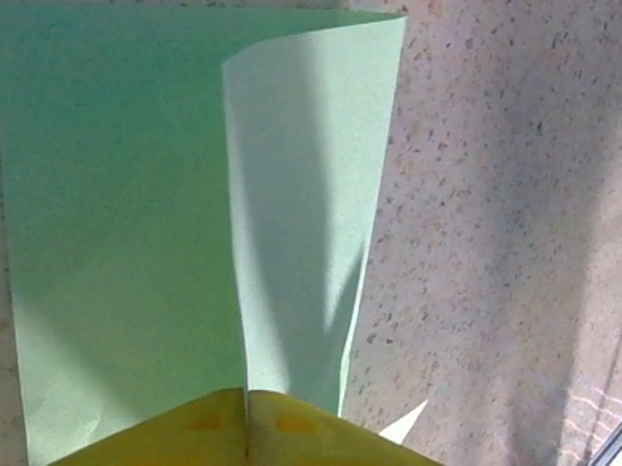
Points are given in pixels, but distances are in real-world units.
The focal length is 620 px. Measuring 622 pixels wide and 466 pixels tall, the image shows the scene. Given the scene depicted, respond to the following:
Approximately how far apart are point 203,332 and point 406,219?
0.262ft

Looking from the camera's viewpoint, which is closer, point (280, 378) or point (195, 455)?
point (195, 455)

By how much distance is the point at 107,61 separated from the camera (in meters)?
0.101

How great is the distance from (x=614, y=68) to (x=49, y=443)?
0.916ft

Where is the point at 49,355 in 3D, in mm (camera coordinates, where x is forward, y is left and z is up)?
(111, 49, -23)

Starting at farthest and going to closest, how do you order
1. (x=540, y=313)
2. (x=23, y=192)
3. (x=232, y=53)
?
(x=540, y=313)
(x=232, y=53)
(x=23, y=192)

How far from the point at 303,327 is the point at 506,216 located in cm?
11.7

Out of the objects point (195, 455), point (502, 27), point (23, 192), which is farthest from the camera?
point (502, 27)

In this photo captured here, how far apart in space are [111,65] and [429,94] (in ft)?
0.342

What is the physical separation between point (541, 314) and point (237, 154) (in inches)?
9.31

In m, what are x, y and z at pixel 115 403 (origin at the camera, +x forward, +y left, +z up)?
(0.127, 0.041, -0.036)

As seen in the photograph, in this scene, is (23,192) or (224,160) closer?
(23,192)

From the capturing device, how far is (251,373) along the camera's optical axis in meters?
0.159

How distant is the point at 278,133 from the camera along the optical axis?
13.9 centimetres

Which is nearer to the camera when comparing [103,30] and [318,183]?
[103,30]

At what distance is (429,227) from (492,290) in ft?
0.239

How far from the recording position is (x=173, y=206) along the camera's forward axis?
123mm

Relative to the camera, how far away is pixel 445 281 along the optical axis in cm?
22.8

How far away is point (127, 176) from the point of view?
112mm

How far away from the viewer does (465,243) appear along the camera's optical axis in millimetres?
230

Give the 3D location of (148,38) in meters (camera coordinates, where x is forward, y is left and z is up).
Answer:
(0.106, 0.029, 0.035)

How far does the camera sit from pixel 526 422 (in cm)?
36.3

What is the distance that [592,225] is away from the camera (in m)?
0.340
